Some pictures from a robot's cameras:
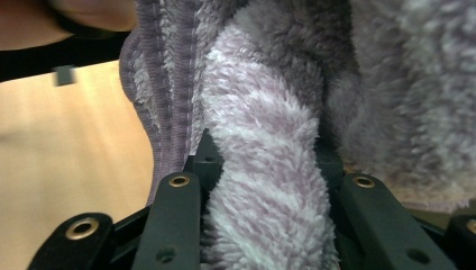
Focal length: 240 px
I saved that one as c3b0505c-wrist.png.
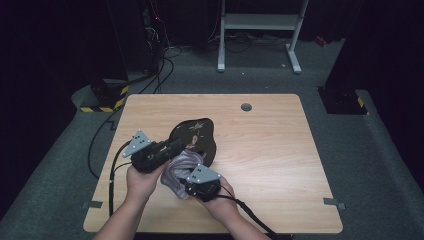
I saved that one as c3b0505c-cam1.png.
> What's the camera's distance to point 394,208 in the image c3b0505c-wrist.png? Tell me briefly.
About 61 millimeters.
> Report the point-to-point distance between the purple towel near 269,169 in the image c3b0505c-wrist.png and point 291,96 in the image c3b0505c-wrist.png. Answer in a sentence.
I'd say 26 millimeters.
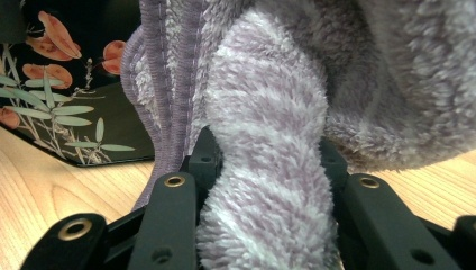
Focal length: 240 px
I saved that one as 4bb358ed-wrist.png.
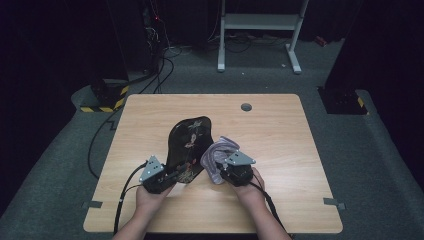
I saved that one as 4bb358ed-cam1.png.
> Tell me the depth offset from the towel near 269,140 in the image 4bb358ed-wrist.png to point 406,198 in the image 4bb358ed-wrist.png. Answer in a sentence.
It's 95 millimeters farther away.
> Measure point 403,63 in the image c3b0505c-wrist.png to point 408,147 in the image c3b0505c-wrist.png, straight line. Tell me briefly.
Straight line: 28 millimeters.
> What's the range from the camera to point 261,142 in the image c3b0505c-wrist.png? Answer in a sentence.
It's 73 millimeters away.
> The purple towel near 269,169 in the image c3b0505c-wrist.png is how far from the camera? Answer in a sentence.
Its depth is about 69 millimeters.
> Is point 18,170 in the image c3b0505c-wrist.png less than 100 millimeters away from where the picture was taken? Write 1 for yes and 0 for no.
0
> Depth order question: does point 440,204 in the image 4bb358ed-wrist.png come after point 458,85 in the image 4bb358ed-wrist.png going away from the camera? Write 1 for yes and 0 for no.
1
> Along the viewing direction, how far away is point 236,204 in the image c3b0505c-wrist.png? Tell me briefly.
65 millimeters from the camera.
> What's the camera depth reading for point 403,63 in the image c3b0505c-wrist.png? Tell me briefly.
About 73 millimeters from the camera.
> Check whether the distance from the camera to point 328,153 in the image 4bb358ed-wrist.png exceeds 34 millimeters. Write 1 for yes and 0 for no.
1
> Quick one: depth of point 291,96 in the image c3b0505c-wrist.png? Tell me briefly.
About 79 millimeters from the camera.
